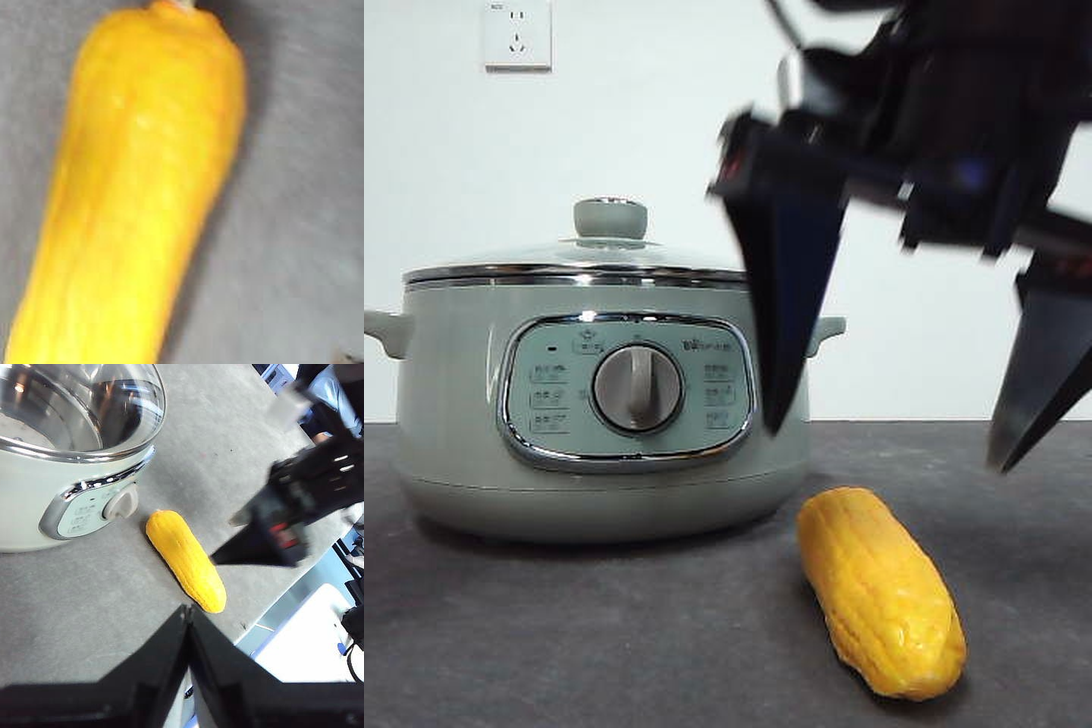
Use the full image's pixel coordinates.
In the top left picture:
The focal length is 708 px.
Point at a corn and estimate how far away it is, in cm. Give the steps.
Location: (119, 252)
Opposite edges: (38, 237), (188, 272)
Size in pixels = sqrt((188 - 38)^2 + (272 - 237)^2) = 154 px
Actual size: about 3.9 cm
Distance = focal length * actual size / size in pixels = 708 * 3.9 / 154 = 17.9 cm
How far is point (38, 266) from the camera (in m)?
0.182
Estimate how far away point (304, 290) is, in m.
0.198
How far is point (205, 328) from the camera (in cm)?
20.4
